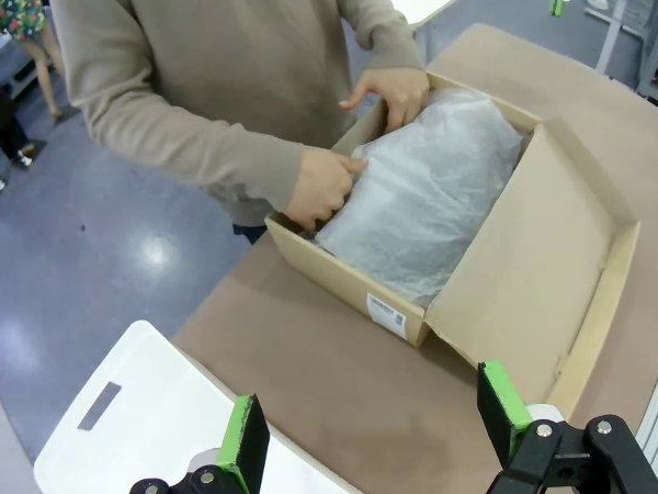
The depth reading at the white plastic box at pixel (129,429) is 0.426 metres.
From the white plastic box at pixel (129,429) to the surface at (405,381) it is 0.356 metres.
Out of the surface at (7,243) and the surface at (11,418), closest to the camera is the surface at (11,418).
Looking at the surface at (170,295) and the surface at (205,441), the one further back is the surface at (170,295).
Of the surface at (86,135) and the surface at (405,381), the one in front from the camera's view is the surface at (405,381).
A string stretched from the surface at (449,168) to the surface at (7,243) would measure 2.801 metres.
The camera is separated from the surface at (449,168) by 0.476 metres.
